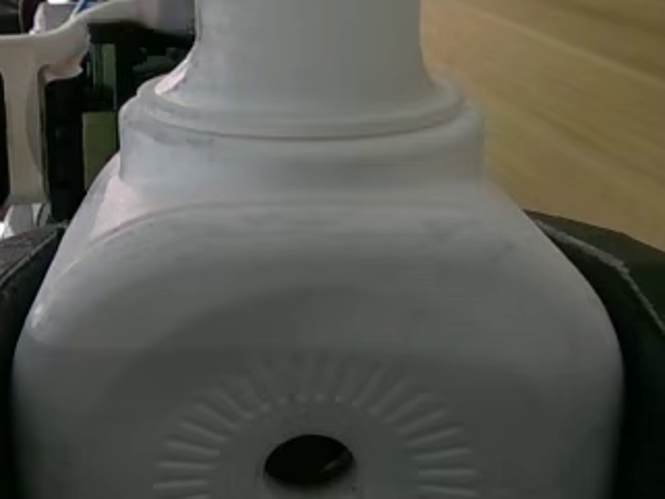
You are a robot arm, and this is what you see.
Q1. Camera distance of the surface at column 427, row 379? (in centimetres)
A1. 7.4 cm

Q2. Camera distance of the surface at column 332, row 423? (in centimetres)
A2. 7.5 cm

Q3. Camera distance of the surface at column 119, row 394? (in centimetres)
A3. 7.0 cm

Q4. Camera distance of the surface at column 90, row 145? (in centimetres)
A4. 19.9 cm

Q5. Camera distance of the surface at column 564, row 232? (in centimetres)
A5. 8.9 cm

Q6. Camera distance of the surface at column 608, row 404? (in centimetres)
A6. 7.6 cm

